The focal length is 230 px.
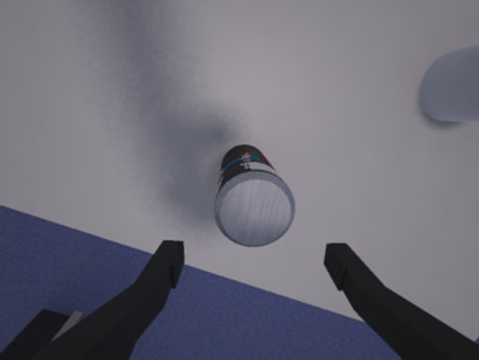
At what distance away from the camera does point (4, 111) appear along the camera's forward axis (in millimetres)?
250

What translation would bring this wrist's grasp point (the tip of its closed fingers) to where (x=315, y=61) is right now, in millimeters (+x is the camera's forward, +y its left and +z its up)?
(128, -73, 162)

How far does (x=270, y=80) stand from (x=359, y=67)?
3.79 inches

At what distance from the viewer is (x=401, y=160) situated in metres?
0.282

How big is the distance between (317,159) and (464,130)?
174mm

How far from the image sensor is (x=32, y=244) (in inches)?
39.40

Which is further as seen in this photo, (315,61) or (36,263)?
(36,263)

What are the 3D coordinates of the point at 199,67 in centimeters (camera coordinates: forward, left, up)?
(24.5, 4.2, 11.7)

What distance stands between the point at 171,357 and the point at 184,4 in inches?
58.72

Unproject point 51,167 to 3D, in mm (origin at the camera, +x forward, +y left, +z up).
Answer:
(269, 217, 15)

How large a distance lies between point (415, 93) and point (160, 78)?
0.917 ft

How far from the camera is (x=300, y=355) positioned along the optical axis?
123.4 centimetres

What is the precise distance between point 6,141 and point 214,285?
39.38 inches

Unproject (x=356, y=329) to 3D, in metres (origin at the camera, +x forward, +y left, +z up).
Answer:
(1.199, -0.602, -0.765)

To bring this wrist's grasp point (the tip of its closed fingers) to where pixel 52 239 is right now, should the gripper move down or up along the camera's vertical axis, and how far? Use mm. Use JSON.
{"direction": "down", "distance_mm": 217}

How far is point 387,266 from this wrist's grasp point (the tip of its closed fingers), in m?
0.295

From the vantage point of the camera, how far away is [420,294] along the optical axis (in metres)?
0.339

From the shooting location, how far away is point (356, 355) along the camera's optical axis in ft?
4.094

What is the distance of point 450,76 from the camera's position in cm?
22.4

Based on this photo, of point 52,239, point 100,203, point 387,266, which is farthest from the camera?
point 52,239

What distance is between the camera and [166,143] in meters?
0.266

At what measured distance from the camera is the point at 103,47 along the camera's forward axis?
237mm

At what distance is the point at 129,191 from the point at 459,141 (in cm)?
39.7

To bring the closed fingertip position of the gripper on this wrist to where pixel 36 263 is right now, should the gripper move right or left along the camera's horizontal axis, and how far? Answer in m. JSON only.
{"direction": "left", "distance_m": 0.902}

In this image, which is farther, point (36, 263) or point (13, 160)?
point (36, 263)

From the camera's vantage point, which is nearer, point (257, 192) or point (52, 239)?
point (257, 192)

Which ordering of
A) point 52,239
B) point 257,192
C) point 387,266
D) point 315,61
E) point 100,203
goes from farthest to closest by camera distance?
point 52,239 > point 387,266 > point 100,203 > point 315,61 > point 257,192
